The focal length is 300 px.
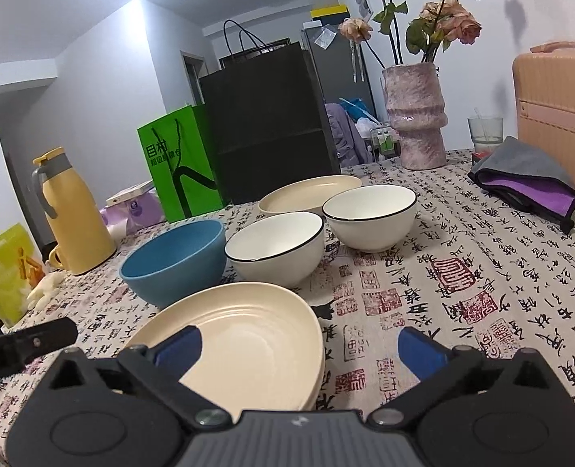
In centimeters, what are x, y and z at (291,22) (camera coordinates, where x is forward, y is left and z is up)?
(404.3, -2.5, 347.1)

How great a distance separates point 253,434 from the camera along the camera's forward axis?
0.05 metres

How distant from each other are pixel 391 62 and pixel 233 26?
3583 millimetres

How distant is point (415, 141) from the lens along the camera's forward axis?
0.60 metres

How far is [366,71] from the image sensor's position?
9.058 feet

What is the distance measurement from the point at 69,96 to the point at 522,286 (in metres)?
4.08

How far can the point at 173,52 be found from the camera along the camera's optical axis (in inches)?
115.38

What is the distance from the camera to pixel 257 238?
1.239 ft

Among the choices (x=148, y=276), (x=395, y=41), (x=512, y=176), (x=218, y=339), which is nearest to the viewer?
(x=218, y=339)

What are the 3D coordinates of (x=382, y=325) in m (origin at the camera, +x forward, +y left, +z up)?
(0.241, -0.082, -0.079)

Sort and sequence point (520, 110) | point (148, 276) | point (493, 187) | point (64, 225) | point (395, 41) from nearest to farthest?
1. point (148, 276)
2. point (493, 187)
3. point (520, 110)
4. point (395, 41)
5. point (64, 225)

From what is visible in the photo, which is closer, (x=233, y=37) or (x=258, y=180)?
(x=258, y=180)

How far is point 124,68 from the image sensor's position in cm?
248.4

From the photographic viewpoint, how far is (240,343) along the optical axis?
26.0cm

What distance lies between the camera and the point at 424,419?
4.6 cm

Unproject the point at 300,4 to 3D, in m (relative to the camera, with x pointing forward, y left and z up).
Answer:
(3.737, -0.154, 3.637)

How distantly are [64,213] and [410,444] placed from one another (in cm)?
76.7

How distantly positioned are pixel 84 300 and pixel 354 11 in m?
3.08

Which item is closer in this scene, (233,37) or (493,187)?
(493,187)

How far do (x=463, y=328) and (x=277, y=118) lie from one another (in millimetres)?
548

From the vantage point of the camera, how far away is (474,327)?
0.20 m

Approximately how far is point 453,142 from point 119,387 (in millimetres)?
1430

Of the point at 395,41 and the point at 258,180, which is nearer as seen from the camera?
the point at 395,41
